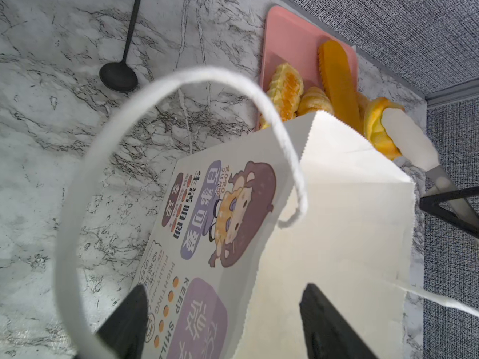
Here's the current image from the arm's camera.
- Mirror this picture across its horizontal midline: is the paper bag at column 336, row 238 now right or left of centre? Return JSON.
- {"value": "right"}
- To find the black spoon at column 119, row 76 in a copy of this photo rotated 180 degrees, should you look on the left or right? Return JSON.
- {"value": "right"}
